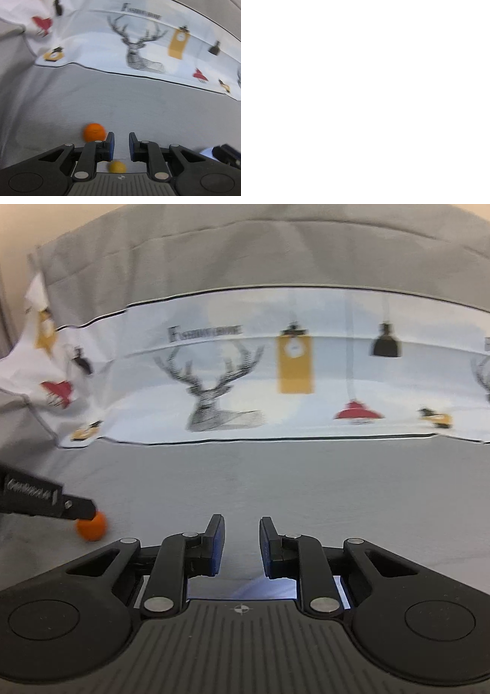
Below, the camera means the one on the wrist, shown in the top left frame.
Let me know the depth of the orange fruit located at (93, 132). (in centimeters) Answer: About 21.6 centimeters.
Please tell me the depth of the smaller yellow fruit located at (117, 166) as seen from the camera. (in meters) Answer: Somewhere near 0.200 meters.
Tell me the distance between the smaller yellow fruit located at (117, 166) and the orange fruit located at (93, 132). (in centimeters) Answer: Just about 6.8 centimeters.
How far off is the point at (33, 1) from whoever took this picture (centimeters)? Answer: 19.9 centimeters from the camera.
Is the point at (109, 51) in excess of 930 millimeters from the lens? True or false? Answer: False.
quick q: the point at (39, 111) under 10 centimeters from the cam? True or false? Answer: False.
